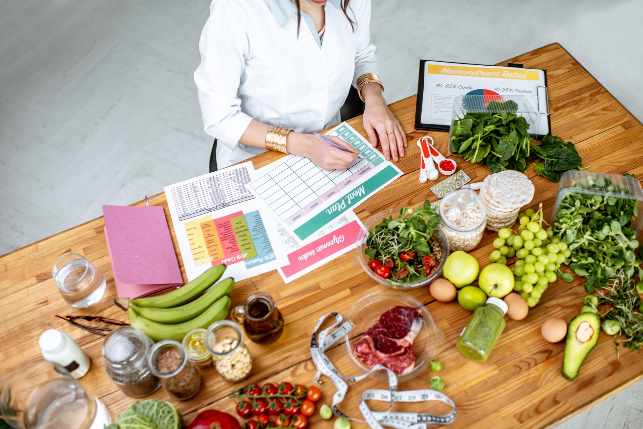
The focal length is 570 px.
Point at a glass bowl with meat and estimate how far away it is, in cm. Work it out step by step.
Pixel: (391, 335)
Edges: (346, 318), (437, 348)
Apparent size = sqrt((437 - 346)^2 + (348 - 318)^2) = 96 px
Actual size ≈ 17.6 cm
Distance = focal length * actual size / apparent size = 570 * 17.6 / 96 = 104.5 cm
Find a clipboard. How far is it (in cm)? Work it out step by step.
Pixel: (475, 84)
Edges: (417, 92), (546, 88)
Apparent size = sqrt((546 - 417)^2 + (92 - 88)^2) = 129 px
Actual size ≈ 31.7 cm
Distance = focal length * actual size / apparent size = 570 * 31.7 / 129 = 140.1 cm
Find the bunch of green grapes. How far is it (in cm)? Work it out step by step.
Pixel: (531, 255)
Edges: (524, 210), (539, 301)
Apparent size = sqrt((539 - 524)^2 + (301 - 210)^2) = 92 px
Actual size ≈ 17.5 cm
Distance = focal length * actual size / apparent size = 570 * 17.5 / 92 = 108.4 cm
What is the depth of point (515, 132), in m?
1.198
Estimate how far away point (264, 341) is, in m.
1.040
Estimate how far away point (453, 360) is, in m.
1.025
